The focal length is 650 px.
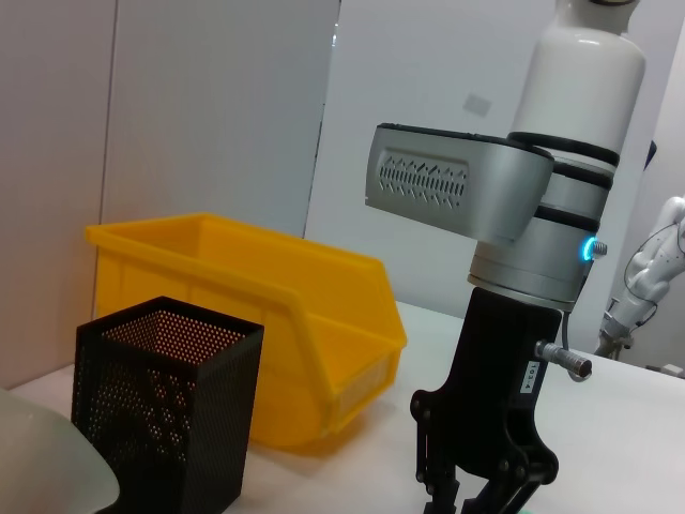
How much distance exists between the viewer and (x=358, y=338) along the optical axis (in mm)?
533

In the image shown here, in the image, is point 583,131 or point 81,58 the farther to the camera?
point 81,58

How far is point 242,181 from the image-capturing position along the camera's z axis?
27.81 inches

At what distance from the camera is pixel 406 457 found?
47.4 cm

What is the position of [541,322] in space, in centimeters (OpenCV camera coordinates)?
(9.8, 3.0, 31.1)

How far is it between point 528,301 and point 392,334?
0.226 metres

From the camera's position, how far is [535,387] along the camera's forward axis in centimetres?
32.6

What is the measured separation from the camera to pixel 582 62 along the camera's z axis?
0.975 ft

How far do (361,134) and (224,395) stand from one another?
0.564 metres

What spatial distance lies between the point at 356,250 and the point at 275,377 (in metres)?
0.458

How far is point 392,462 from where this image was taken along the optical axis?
1.528 feet

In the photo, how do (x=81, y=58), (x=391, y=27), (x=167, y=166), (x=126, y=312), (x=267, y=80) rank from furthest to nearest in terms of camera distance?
(x=391, y=27) > (x=267, y=80) > (x=167, y=166) > (x=81, y=58) > (x=126, y=312)

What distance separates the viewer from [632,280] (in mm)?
1846

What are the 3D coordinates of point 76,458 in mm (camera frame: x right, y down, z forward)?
(-126, 97, 321)

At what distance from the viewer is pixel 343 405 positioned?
17.15 inches

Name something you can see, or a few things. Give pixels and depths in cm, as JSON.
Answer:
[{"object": "trash can", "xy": [224, 409], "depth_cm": 34.5}, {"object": "pen holder", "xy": [162, 412], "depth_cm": 32.0}]

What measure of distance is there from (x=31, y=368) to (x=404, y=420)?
289 mm

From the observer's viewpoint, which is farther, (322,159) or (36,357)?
(322,159)
